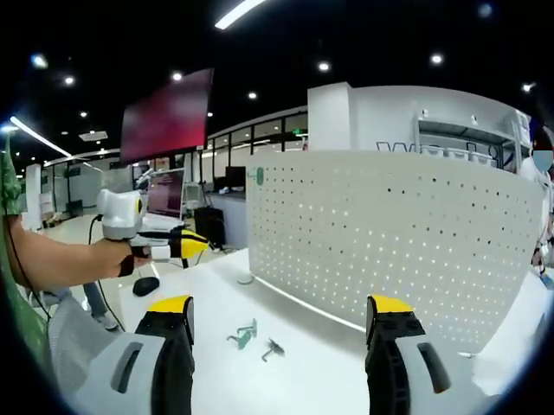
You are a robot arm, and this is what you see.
Prompt: The white table at [208, 294] nearer to the lens than pixel [331, 105]? Write 1 for yes and 0 for no.
Response: 1

Prompt: Along the camera's depth axis, how much farther is the dark mouse at [144, 285] than pixel [424, 229]?
Response: 17.8 cm.

Prompt: Report the depth value at pixel [165, 133].
Response: 59.1 cm.

Prompt: Distance between the white table at [208, 294] and the dark mouse at [144, 285] please
Response: 20.5 cm.

Prompt: how far away is pixel [338, 309] from pixel [424, 229]
Response: 25.2 cm.

Prompt: please estimate depth for pixel [227, 243]
Response: 264.3 cm.

Prompt: Pixel [383, 119] further away than pixel [338, 309]? Write 1 for yes and 0 for no.
Response: 1

Prompt: Distance from camera to pixel [264, 180]: does it exceed 73 cm? Write 1 for yes and 0 for no.
Response: 0

